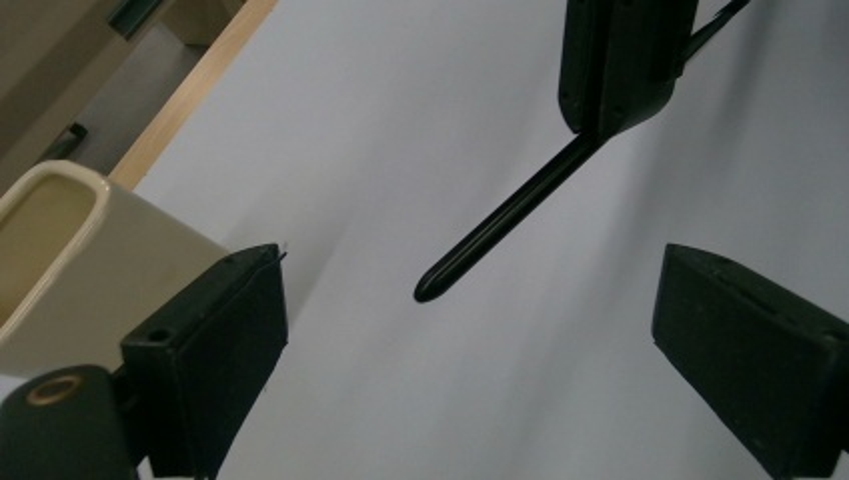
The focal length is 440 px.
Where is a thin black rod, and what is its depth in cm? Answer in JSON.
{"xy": [507, 215], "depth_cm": 11.9}
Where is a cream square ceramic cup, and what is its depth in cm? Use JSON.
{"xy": [101, 257], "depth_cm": 16.6}
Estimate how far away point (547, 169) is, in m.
0.124
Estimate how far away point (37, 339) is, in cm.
15.7
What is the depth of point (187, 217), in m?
0.319
